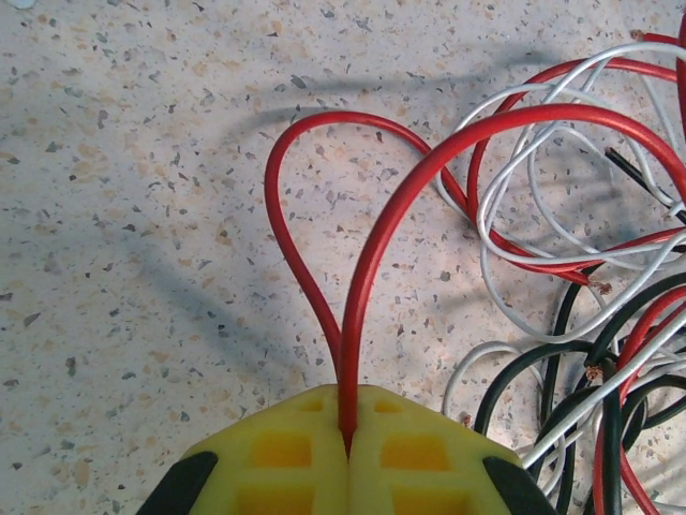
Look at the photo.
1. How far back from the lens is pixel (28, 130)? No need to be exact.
4 inches
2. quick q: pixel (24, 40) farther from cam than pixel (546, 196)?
no
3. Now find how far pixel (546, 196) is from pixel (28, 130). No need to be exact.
6 inches
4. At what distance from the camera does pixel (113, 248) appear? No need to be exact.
4 inches
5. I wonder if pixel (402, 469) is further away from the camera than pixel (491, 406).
no
